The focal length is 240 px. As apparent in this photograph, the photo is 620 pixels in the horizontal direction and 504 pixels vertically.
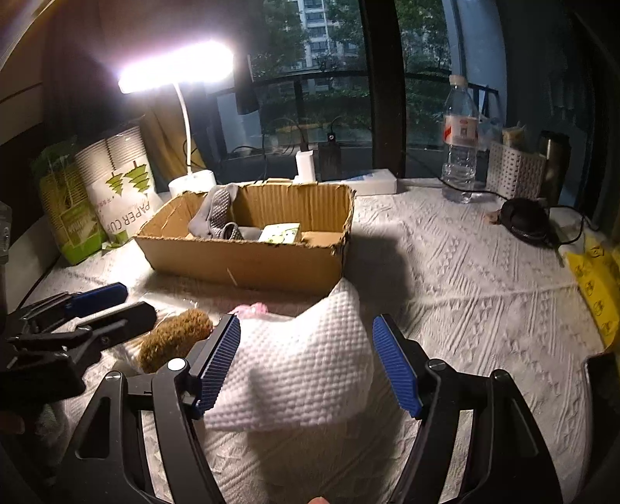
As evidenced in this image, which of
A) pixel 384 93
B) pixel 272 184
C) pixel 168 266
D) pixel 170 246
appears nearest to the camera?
pixel 170 246

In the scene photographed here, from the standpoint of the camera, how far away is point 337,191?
28.4 centimetres

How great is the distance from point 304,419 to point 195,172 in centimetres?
46.7

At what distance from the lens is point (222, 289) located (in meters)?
0.251

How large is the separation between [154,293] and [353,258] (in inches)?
9.83

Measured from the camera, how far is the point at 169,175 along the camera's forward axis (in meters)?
0.496

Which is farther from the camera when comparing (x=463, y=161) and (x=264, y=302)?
(x=463, y=161)

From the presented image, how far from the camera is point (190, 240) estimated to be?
0.211m

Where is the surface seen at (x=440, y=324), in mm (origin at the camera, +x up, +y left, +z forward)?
(-63, -118, 179)

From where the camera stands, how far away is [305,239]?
1.004 feet

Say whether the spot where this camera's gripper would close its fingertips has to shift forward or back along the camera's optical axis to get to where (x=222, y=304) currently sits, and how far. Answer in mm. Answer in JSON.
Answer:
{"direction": "forward", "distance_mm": 103}

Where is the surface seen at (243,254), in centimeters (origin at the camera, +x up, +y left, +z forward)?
(-0.2, 5.7, 20.7)

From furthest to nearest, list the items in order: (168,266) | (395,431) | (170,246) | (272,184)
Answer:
(272,184) → (168,266) → (170,246) → (395,431)

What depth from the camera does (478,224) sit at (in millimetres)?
295

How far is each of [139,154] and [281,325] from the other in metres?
0.423

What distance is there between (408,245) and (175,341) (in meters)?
0.263

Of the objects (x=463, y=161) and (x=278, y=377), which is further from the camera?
(x=463, y=161)

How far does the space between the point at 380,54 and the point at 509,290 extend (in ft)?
1.588

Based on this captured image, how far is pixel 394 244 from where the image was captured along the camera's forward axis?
28.1cm

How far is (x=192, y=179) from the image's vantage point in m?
0.394

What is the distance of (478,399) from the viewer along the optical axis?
0.179ft

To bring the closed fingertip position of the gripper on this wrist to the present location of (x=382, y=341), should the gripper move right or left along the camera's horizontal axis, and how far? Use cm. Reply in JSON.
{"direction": "right", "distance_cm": 3.4}

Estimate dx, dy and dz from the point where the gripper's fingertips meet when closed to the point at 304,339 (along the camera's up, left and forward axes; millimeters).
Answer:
(-13, 3, 2)

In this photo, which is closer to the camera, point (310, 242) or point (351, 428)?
point (351, 428)

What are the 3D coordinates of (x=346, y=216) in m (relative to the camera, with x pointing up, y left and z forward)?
(0.045, -0.050, 0.295)

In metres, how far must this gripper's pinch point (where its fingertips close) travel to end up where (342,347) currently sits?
0.027

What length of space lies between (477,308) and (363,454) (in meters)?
0.166
